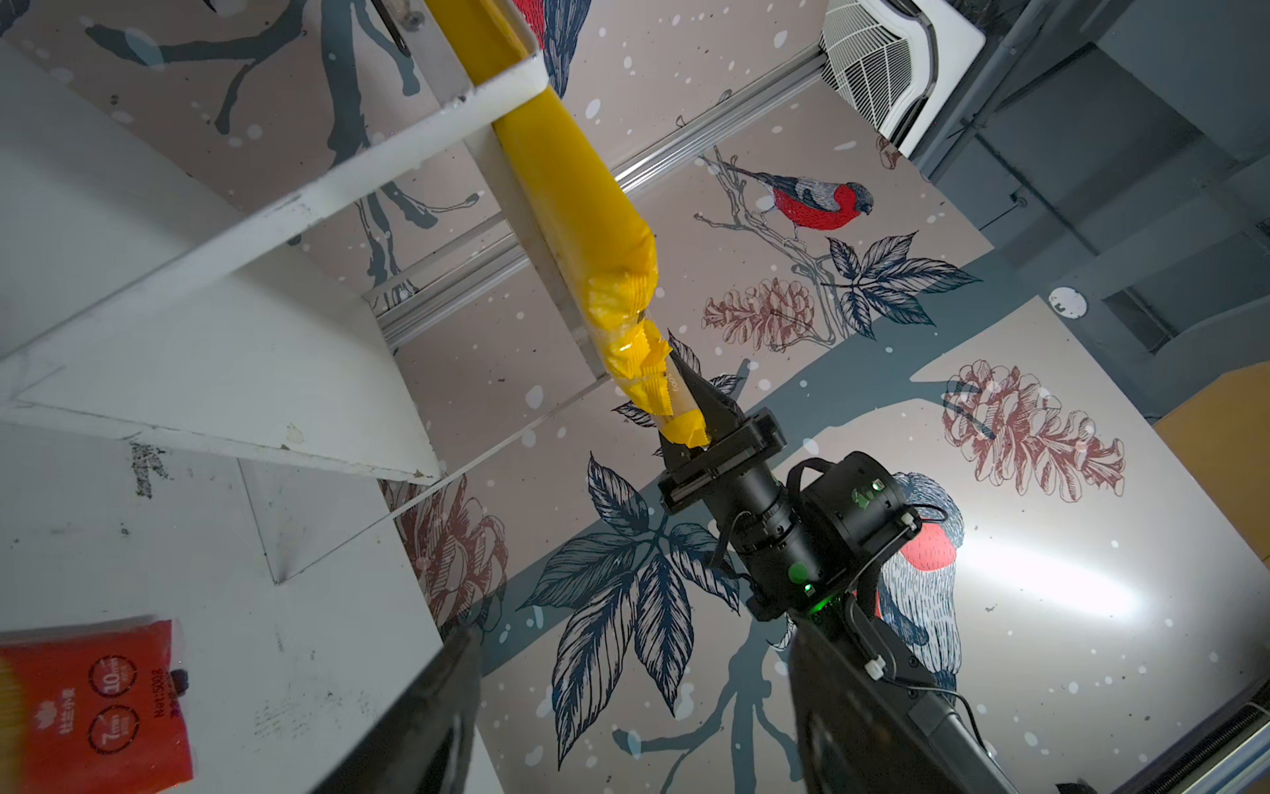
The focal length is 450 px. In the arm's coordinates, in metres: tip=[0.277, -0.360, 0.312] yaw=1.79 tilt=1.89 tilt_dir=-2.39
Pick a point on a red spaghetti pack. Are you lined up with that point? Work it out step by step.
Red spaghetti pack: pixel (103, 679)
Spot straight below the gripper: below the image
Error right in the image ≈ -0.093 m
Error up in the image ≈ 0.151 m
Image right, in the arm's axes = (cos(yaw), sin(yaw)) = (cos(1.79), sin(1.79)) = (-0.217, 0.976)
Image up, in the arm's axes = (-sin(yaw), cos(yaw)) = (-0.976, -0.217)
Move = error right × image right + error up × image up = -0.093 × (-0.217, 0.976) + 0.151 × (-0.976, -0.217) = (-0.127, -0.124) m
Goal = tip + move = (0.277, -0.360) + (-0.127, -0.124) = (0.150, -0.484) m
Length of the move = √((-0.127)² + (-0.124)²) = 0.177 m
Lined up (within 0.02 m)? 0.177 ≥ 0.02, so no
